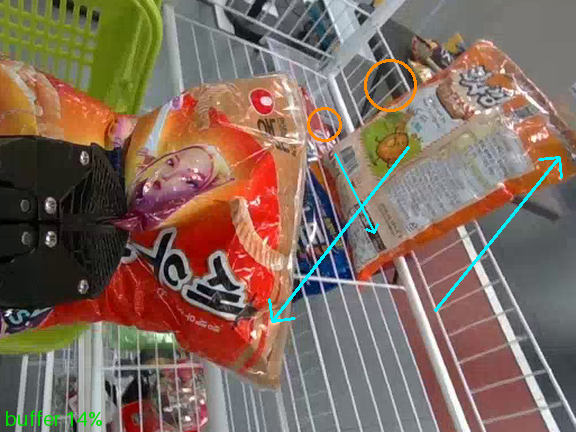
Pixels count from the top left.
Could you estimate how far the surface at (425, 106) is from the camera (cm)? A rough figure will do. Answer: 41cm
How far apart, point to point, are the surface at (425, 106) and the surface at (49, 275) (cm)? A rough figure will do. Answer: 37cm
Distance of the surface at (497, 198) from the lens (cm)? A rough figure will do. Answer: 37cm
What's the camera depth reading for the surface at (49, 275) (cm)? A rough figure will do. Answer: 13cm
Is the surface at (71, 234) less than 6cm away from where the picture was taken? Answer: nope
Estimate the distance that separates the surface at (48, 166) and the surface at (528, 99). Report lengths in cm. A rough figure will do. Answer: 37cm
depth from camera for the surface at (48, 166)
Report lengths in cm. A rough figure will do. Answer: 13cm
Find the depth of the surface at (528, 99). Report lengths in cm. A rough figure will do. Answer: 36cm
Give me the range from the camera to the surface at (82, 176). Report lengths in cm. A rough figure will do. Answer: 14cm
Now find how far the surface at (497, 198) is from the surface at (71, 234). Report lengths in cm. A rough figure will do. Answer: 34cm
